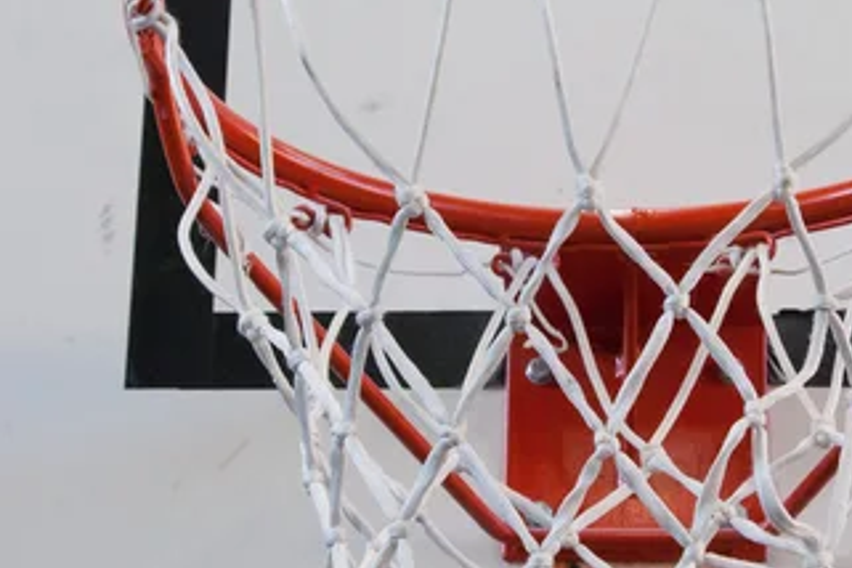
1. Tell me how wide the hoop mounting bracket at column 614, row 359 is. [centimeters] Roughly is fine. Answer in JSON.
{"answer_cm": 15}
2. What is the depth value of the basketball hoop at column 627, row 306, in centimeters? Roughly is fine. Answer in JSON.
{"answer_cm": 158}
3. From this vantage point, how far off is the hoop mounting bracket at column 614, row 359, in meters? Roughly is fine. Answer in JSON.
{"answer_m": 1.62}
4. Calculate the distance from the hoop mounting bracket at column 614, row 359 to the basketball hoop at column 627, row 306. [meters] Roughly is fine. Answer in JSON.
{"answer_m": 0.05}
